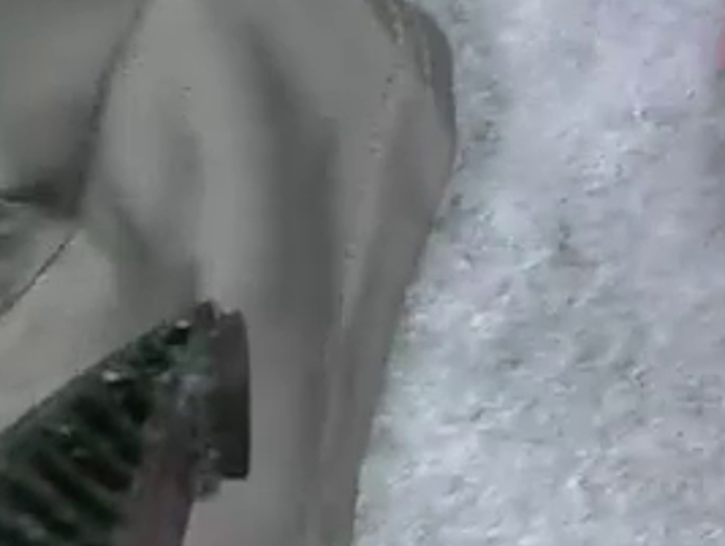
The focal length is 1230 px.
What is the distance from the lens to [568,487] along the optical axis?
234 mm

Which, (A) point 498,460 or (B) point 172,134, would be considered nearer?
(B) point 172,134

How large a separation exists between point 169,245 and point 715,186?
0.104 metres

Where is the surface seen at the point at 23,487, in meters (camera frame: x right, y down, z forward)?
(-0.028, 0.018, 0.104)

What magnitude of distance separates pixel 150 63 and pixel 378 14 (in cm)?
3.3

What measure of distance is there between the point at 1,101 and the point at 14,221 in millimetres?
21

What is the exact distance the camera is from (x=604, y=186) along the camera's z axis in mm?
219

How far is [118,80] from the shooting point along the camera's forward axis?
0.169 metres

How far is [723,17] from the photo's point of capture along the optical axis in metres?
0.214

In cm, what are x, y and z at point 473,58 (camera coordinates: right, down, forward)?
(1.9, -3.7, 20.8)

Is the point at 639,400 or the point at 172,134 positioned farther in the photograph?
the point at 639,400

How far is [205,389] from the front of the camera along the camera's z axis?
0.400ft

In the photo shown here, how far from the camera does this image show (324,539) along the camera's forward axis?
0.219 meters

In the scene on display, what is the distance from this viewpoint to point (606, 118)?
0.216 m

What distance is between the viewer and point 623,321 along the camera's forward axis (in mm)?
227

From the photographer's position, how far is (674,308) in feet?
0.750

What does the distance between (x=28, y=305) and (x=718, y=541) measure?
139 mm

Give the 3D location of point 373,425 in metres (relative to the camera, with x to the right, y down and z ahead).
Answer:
(0.002, 0.027, 0.224)

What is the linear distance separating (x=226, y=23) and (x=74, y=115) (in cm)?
2.8
